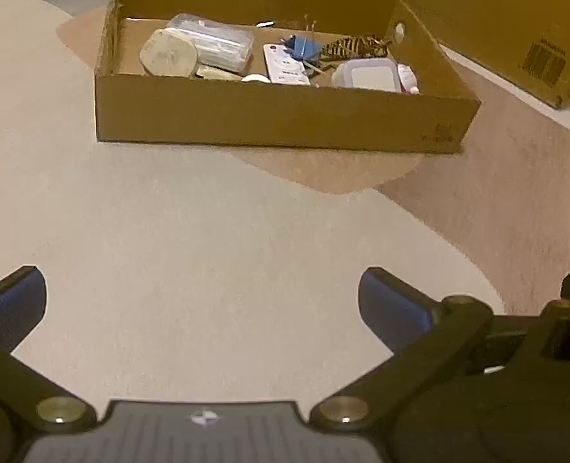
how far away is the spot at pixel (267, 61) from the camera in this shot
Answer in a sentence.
I'd estimate 46.2 centimeters.
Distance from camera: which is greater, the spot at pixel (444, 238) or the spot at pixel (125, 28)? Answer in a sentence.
The spot at pixel (125, 28) sits farther back.
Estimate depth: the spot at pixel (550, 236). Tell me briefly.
About 41.5 centimeters.
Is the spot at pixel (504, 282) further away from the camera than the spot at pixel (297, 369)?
Yes.
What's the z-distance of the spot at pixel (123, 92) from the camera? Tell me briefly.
Approximately 32.5 centimeters.
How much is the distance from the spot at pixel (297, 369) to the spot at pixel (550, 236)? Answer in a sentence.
They're about 28.7 centimeters apart.
